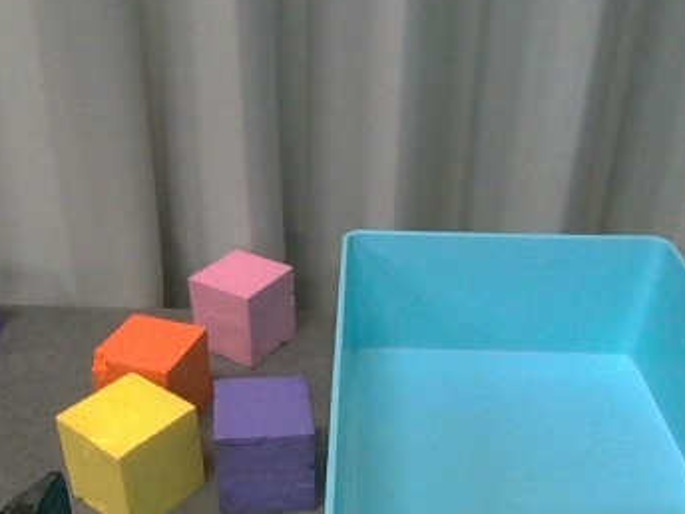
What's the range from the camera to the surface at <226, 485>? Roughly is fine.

0.46 meters or so.

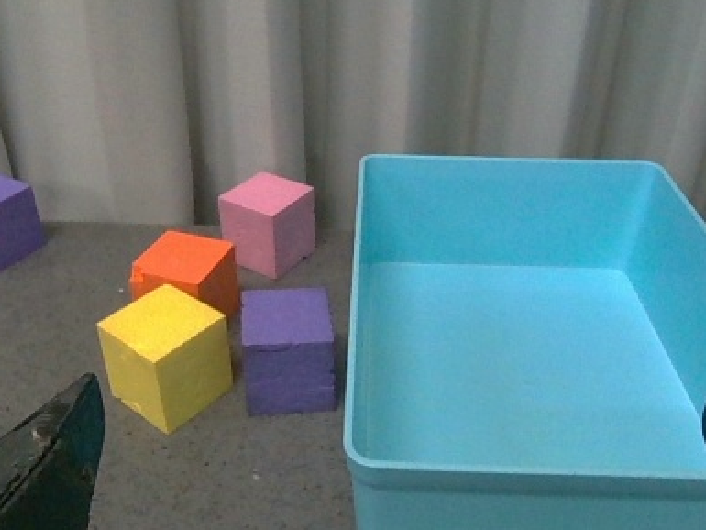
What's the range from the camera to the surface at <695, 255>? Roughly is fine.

0.51 meters or so.

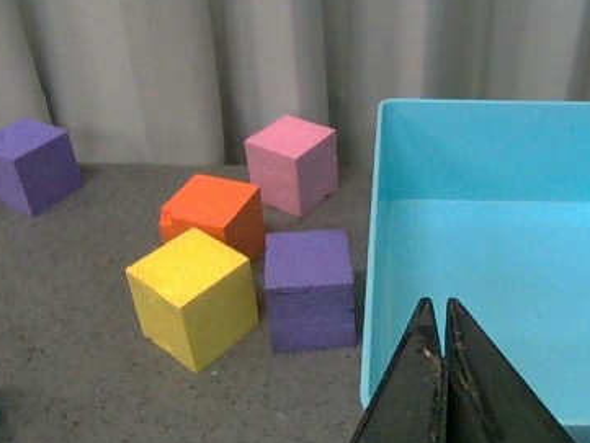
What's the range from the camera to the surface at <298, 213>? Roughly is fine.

0.60 meters or so.

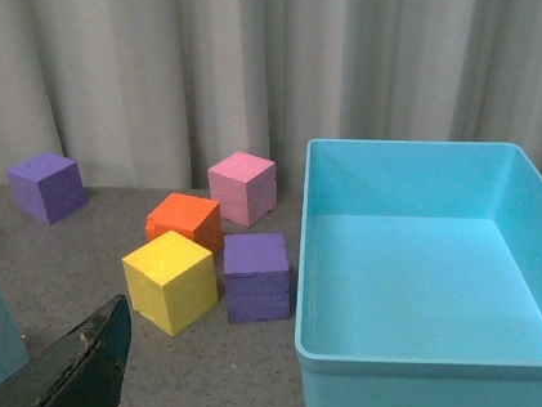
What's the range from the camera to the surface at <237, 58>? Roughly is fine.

0.62 meters or so.

